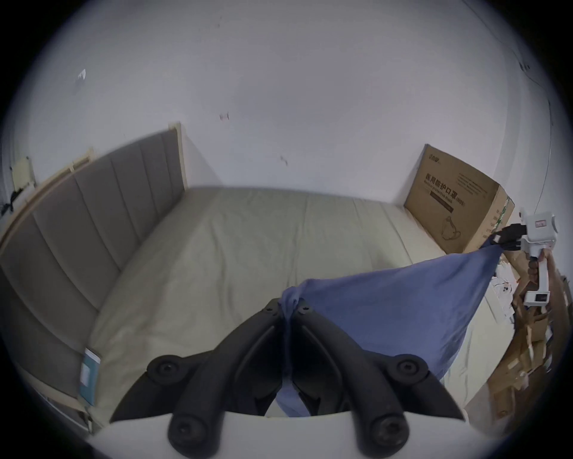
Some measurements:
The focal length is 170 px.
range to pixel column 163, row 240: 20.6 in
depth reading for pixel column 351, row 232: 27.2 in
pixel column 311, row 129 z distance from camera: 30.3 in
distance from camera to pixel column 397, row 156: 33.5 in
camera depth of pixel column 325, row 232: 26.3 in
viewer distance to pixel column 266, row 294: 16.8 in
pixel column 222, row 319 depth from viewpoint: 13.8 in
